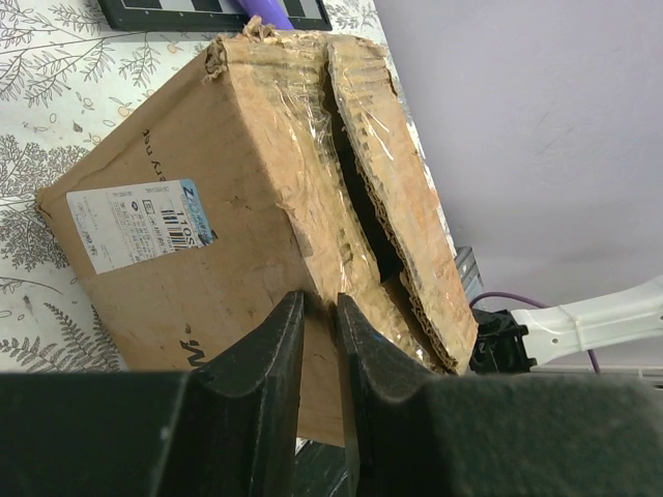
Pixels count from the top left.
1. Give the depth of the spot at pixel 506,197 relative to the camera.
~29.4 inches
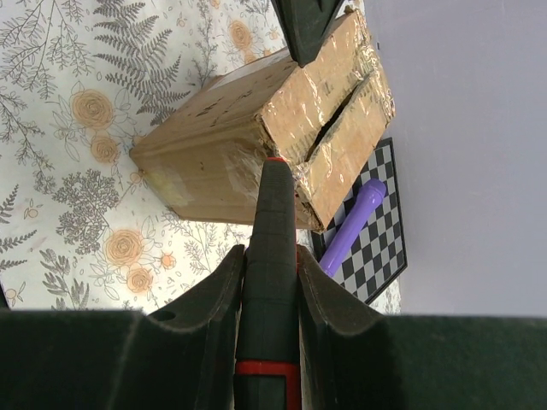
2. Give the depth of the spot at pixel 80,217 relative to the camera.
~13.1 inches
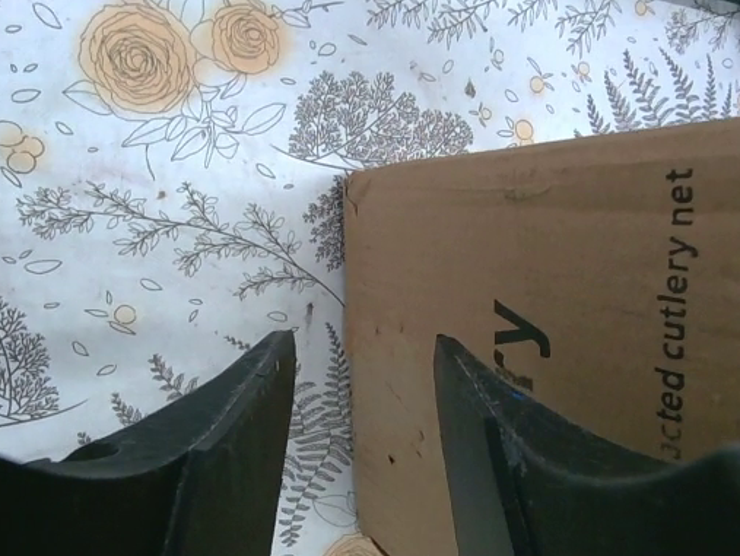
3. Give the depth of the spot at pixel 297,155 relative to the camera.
~9.2 inches
